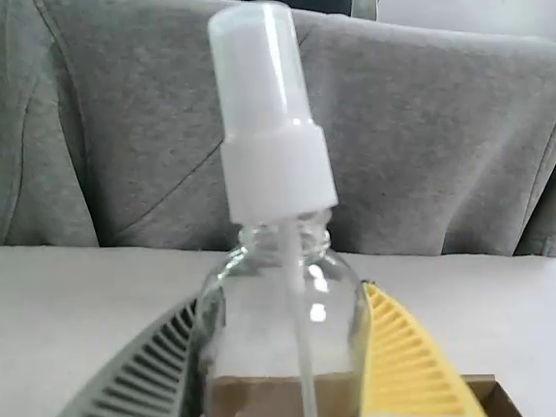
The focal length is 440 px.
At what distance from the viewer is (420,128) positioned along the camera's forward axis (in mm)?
326

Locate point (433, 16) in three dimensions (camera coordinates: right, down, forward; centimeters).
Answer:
(80.8, -99.4, 228.2)

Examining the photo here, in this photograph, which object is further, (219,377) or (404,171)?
(404,171)

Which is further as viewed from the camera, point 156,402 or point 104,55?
point 104,55

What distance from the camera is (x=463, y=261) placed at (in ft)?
1.279

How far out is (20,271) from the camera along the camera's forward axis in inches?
12.88

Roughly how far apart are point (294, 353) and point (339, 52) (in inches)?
8.78

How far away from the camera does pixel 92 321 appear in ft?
0.956

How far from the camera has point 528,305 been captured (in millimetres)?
346

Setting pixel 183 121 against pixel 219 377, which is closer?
pixel 219 377

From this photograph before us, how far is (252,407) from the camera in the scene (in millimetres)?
120

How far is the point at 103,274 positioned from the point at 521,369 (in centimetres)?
30.2

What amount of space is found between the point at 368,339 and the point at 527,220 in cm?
32.9

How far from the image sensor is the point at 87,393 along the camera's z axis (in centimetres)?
10.8

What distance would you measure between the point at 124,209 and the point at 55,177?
0.057m

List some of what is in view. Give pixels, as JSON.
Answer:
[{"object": "clear bottle", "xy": [281, 340]}]

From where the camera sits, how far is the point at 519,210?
390mm

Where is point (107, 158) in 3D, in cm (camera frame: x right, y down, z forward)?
(-13.0, -3.8, 33.3)
